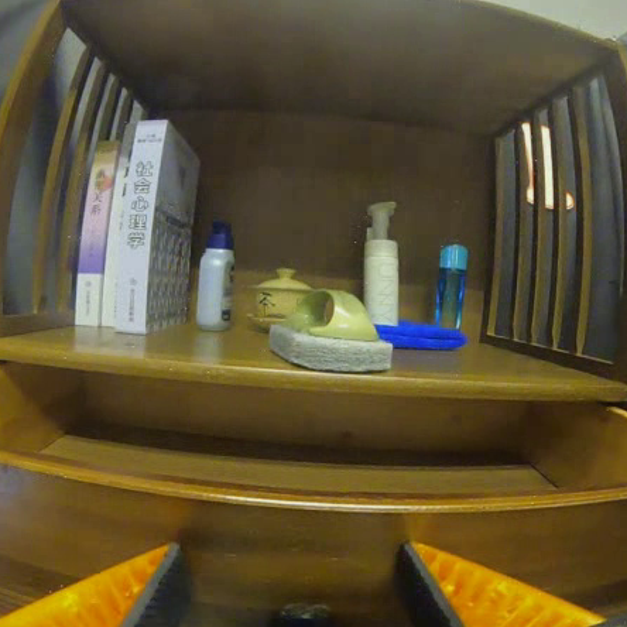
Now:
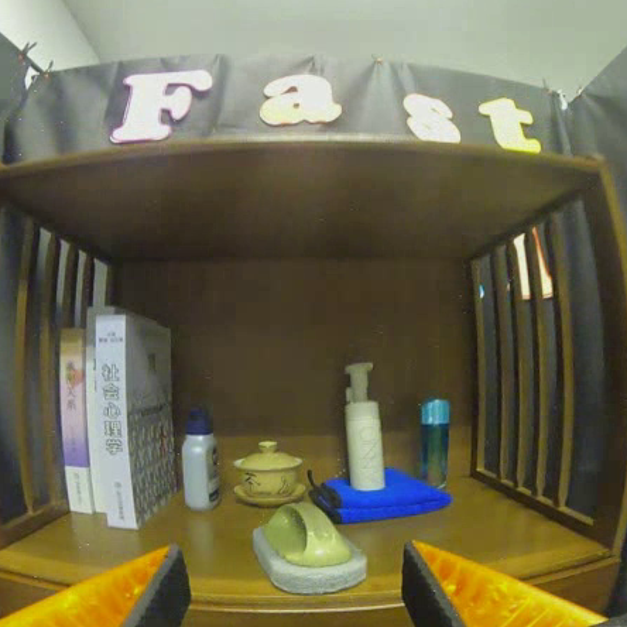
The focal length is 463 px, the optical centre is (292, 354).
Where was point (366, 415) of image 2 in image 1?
[385, 252]
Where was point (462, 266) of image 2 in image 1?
[486, 142]
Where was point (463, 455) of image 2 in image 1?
[475, 319]
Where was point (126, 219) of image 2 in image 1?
[176, 49]
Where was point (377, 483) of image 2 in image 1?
[391, 322]
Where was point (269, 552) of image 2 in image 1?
[288, 332]
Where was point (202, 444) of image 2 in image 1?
[222, 257]
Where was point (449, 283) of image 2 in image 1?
[472, 158]
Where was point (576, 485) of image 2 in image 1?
[594, 337]
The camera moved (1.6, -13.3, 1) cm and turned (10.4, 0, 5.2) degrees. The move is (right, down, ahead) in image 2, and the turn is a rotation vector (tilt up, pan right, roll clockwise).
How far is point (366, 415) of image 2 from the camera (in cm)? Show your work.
In image 1: (385, 252)
Lens distortion: too large to triangulate
Depth by eye ≈ 55.5 cm
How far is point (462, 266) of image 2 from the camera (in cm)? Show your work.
In image 1: (486, 142)
Lens distortion: too large to triangulate
Depth by eye ≈ 65.7 cm
